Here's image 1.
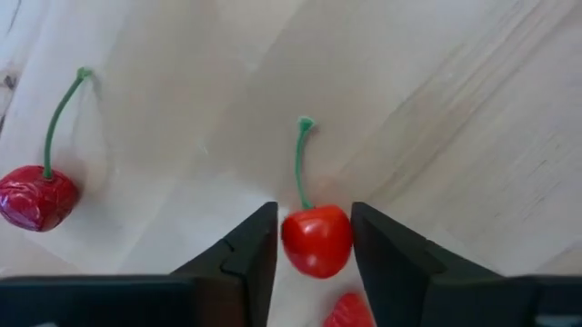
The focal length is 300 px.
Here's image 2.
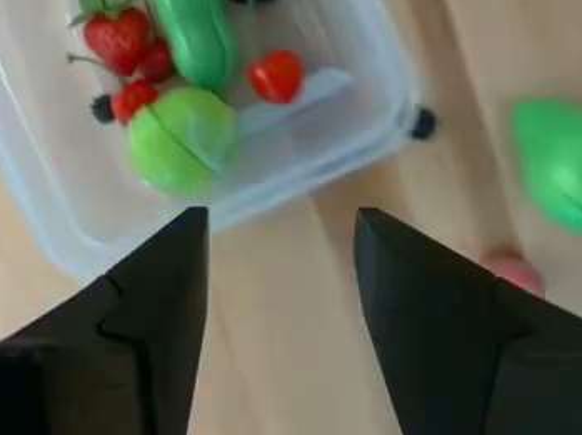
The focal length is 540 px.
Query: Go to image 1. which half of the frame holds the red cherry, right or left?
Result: Left
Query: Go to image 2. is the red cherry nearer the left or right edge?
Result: Left
